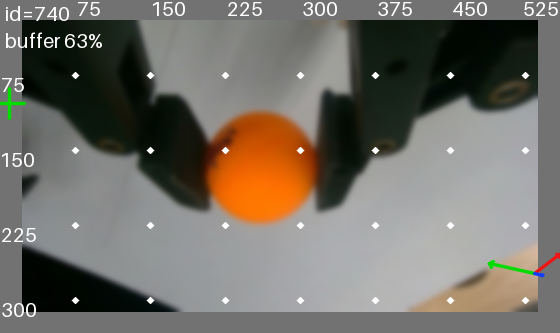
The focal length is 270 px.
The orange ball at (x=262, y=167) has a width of 0.037 metres.
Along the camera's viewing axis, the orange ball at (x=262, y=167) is 0.078 metres out.
